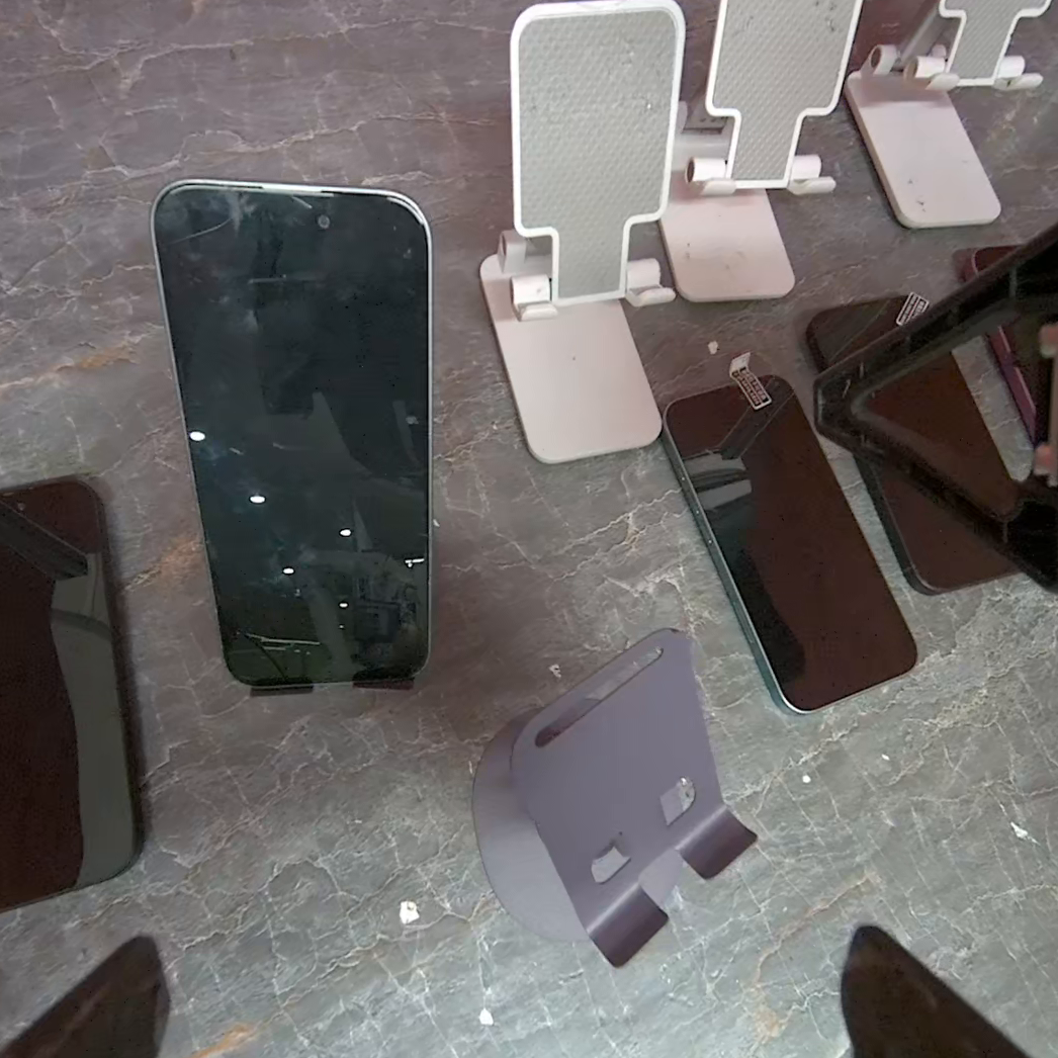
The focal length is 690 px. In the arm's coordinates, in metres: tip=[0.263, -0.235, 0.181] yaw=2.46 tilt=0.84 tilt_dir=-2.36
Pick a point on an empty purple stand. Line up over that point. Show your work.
Empty purple stand: at (601, 809)
Where the gripper would land: (443, 905)
Offset right in the image ≈ 0.040 m
Offset up in the image ≈ 0.026 m
Image right, in the arm's axes = (cos(yaw), sin(yaw)) = (cos(2.46), sin(2.46)) = (-0.777, 0.630)
Image up, in the arm's axes = (-sin(yaw), cos(yaw)) = (-0.630, -0.777)
Move = offset right × image right + offset up × image up = 0.040 × (-0.777, 0.630) + 0.026 × (-0.630, -0.777) = (-0.047, 0.005) m
New position = tip + move = (0.263, -0.235) + (-0.047, 0.005) = (0.216, -0.230) m
Length of the move = √((-0.047)² + 0.005²) = 0.047 m
Lined up to begin with (within 0.02 m)? 0.047 ≥ 0.02, so no
